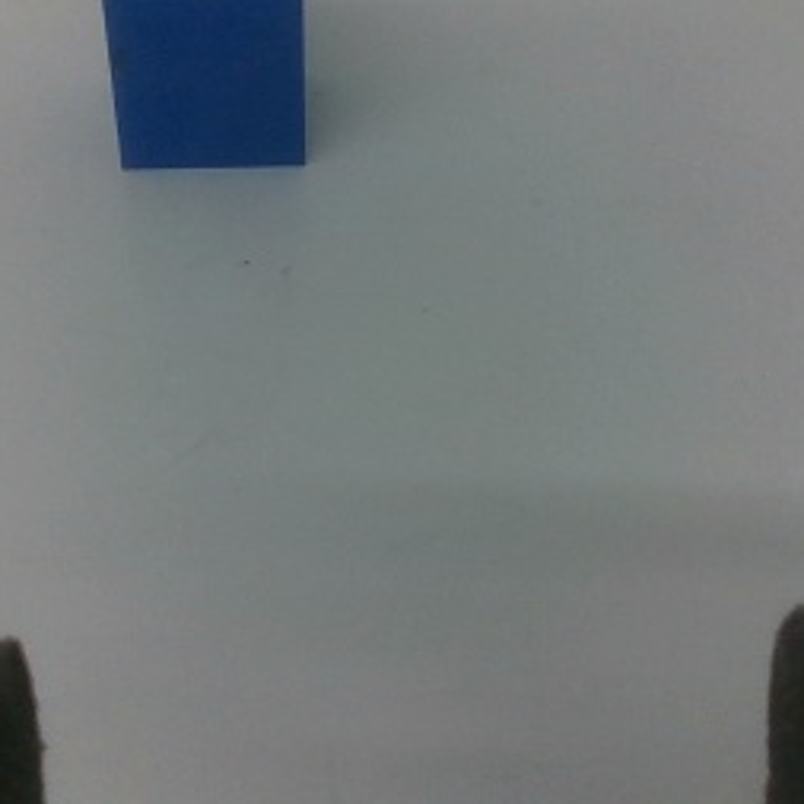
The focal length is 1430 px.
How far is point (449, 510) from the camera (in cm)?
29.6
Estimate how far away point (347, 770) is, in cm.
24.8
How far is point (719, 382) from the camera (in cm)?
32.8
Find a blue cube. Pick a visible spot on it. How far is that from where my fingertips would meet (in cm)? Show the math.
Where the fingertips would meet: at (432, 711), depth ≈ 11.9 cm
Blue cube: at (204, 39), depth ≈ 36.9 cm
Forward = object depth - fingertip depth = 36.9 - 11.9 = 25.0 cm
Right of the fingertips ≈ -5.1 cm
Down from the fingertips ≈ -11.2 cm
Total distance = sqrt(forward^2 + right^2 + down^2) = sqrt(25.0^2 + (-5.1)^2 + (-11.2)^2) = 27.9 cm
